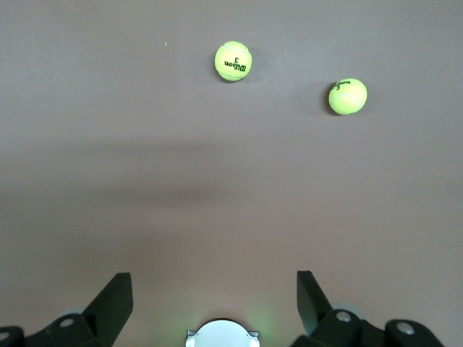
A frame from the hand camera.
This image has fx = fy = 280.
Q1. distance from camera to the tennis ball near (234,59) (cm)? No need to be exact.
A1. ~49 centimetres.

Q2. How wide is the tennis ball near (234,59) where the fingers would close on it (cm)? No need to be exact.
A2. ~7 centimetres.

